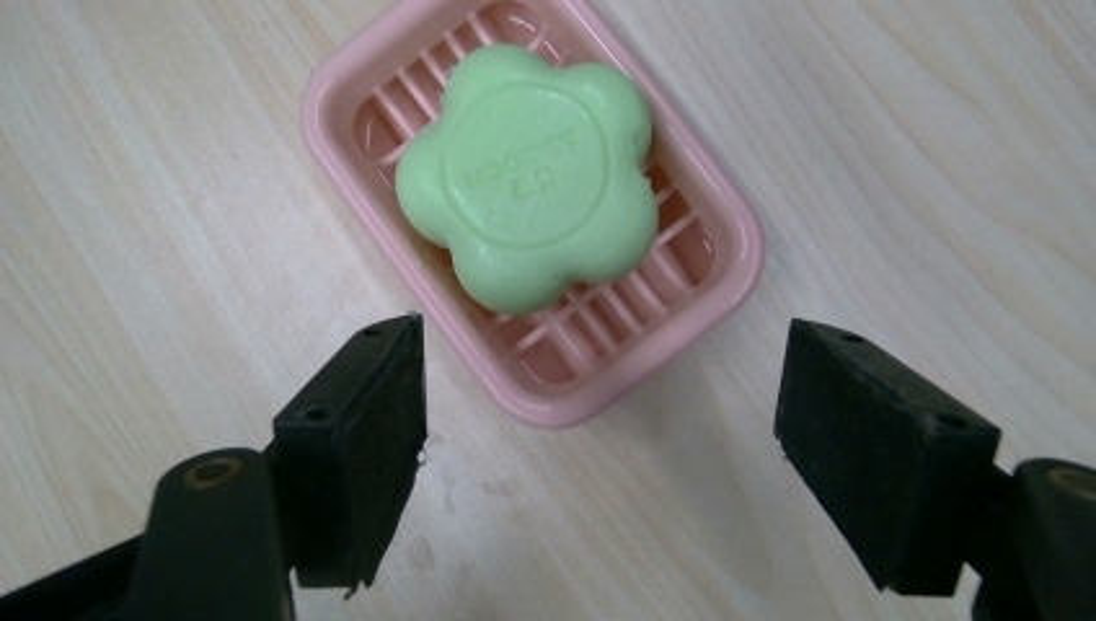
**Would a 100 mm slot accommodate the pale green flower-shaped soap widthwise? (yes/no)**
Yes.

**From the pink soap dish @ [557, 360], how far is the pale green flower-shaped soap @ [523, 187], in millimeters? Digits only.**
55

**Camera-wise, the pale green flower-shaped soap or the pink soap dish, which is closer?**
pale green flower-shaped soap

